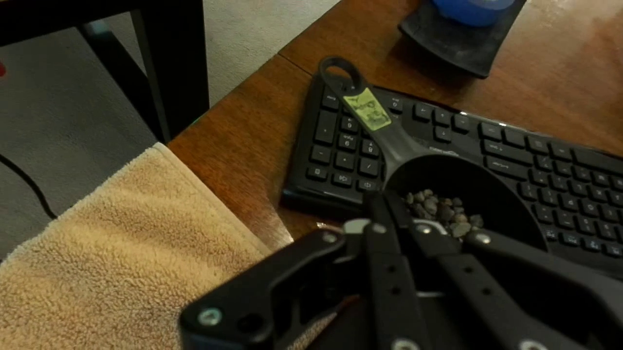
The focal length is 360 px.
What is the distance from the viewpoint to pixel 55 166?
38.81 inches

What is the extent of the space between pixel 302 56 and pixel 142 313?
255 millimetres

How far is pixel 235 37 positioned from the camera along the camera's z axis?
1.35m

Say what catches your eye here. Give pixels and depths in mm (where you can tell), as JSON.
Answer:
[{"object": "keyboard", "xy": [515, 153], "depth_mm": 318}, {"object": "black measuring cup", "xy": [486, 194], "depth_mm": 182}, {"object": "yellow-green label", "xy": [367, 109]}]

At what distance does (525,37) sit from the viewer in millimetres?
442

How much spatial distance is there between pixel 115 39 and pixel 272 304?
127.9cm

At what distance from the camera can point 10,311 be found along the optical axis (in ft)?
0.64

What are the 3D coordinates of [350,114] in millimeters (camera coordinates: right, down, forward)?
(30, -52, 300)

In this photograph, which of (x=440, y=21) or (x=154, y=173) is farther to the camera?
(x=440, y=21)

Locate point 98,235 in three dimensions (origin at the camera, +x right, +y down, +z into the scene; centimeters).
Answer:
(-13.7, 3.7, 22.5)

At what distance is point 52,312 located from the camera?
0.20m

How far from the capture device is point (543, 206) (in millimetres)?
291

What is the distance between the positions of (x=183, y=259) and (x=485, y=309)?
195 millimetres

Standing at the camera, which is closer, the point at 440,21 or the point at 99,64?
the point at 440,21

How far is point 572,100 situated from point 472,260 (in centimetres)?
40.3

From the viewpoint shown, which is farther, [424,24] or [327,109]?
[424,24]

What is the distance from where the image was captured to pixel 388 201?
15.6 centimetres

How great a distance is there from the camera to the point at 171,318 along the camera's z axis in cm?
20.9
